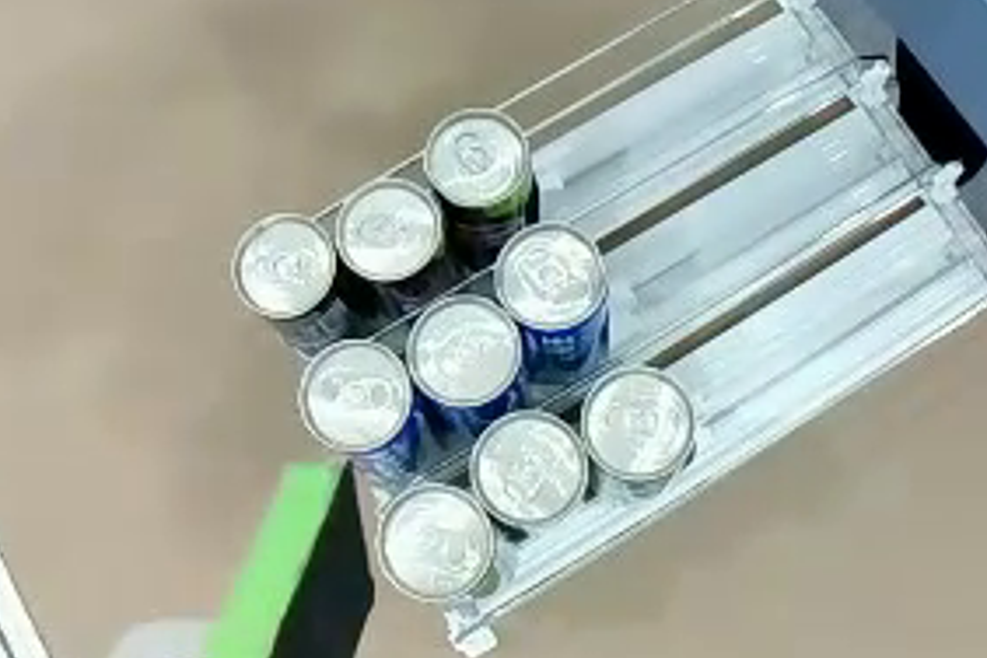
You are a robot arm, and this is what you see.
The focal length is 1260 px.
<question>For a 3cm opening, is the can located at column 442, row 348 narrow enough?</question>
<answer>no</answer>
<question>Looking at this photo, what's the depth of the dispenser located at column 771, row 159?</question>
<answer>74.9cm</answer>
<question>depth of the can located at column 442, row 348</question>
<answer>55.8cm</answer>
<question>Not the pixel distance, the real one: how far is the can located at column 442, row 348 from the dispenser located at column 771, row 159?</question>
<answer>26.4cm</answer>
